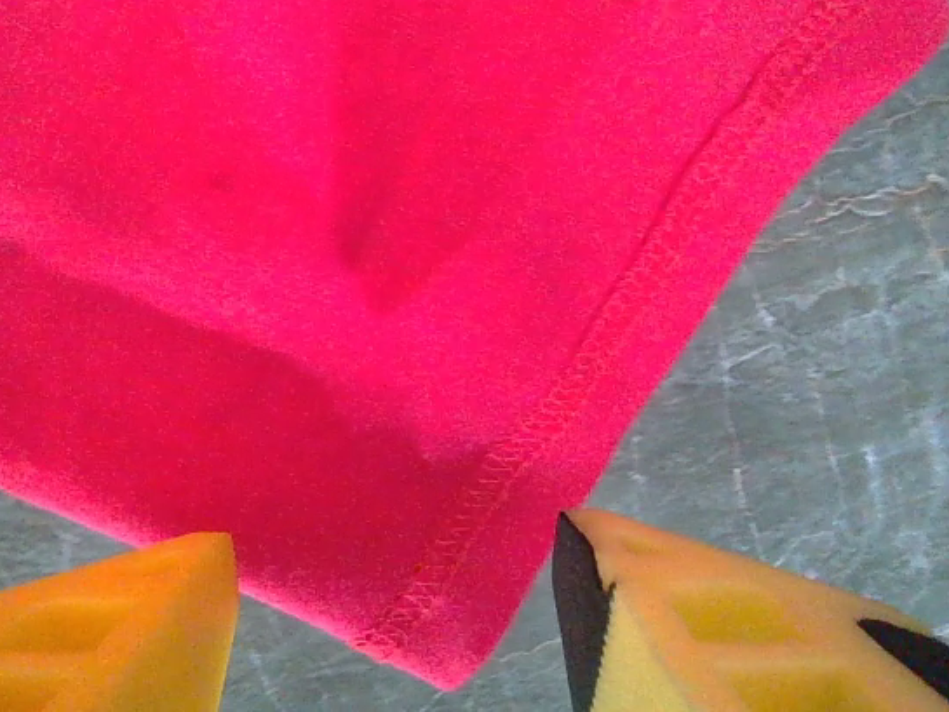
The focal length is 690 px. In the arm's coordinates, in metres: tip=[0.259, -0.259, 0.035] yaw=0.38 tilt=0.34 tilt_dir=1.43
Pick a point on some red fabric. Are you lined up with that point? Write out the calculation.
Red fabric: pixel (291, 214)
Going straight down, the gripper lands at: (373, 485)
Gap right in the image ≈ -0.012 m
Gap up in the image ≈ 0.046 m
Image right, in the arm's axes = (cos(yaw), sin(yaw)) = (cos(0.38), sin(0.38)) = (0.929, 0.371)
Image up, in the arm's axes = (-sin(yaw), cos(yaw)) = (-0.371, 0.929)
Move = gap right × image right + gap up × image up = -0.012 × (0.929, 0.371) + 0.046 × (-0.371, 0.929) = (-0.028, 0.038) m
New position = tip + move = (0.259, -0.259) + (-0.028, 0.038) = (0.231, -0.221) m
Length of the move = √((-0.028)² + 0.038²) = 0.047 m
Lined up (within 0.02 m)? 0.047 ≥ 0.02, so no
